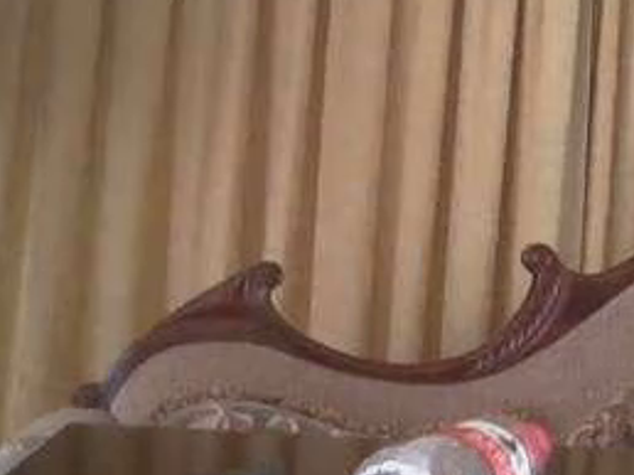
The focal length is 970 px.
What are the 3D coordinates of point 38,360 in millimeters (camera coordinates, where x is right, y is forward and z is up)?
(-676, 2505, -304)

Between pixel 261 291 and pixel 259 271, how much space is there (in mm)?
39

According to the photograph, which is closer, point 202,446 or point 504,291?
point 202,446

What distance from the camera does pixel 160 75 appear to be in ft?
8.153

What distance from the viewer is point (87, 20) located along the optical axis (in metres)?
2.472

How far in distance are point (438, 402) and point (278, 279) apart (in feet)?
1.319

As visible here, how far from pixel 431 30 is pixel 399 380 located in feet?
3.247

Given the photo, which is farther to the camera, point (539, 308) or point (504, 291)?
point (504, 291)

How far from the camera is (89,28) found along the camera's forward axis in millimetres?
2472

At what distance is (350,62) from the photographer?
2.478 metres

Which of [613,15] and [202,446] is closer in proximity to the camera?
[202,446]

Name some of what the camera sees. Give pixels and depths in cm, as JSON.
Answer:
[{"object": "red label", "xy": [492, 459], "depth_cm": 51.6}]

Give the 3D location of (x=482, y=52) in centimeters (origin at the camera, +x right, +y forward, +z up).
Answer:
(42.7, 245.9, 47.4)

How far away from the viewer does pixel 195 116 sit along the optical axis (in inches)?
97.95

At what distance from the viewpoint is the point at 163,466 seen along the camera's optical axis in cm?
64.8

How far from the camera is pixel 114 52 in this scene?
2.477 meters

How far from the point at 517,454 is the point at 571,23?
2.091 metres

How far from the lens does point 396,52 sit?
248.2 cm
